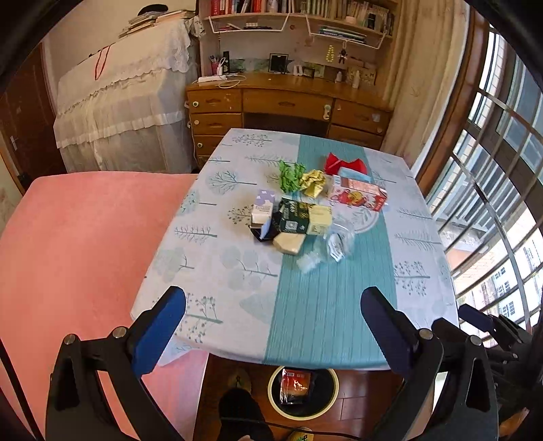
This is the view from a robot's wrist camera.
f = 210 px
- For my depth test, please say which of the spot at (x=294, y=375) and the spot at (x=144, y=329) is the farther object.
- the spot at (x=294, y=375)
- Find the real distance, not the image one, between the spot at (x=274, y=63) and the spot at (x=144, y=329). No need to be exact.
- ~159cm
- Find the distance between the spot at (x=335, y=63) and the spot at (x=294, y=375). No need to be exact.
- ~181cm
- Need the closer of the spot at (x=173, y=252) and the spot at (x=177, y=117) to the camera.
- the spot at (x=173, y=252)
- What's the range from the camera to the spot at (x=274, y=63)? No need to be exact.
- ~112cm
- The spot at (x=335, y=63) or the spot at (x=180, y=226): which one is farther away from the camera?
- the spot at (x=335, y=63)
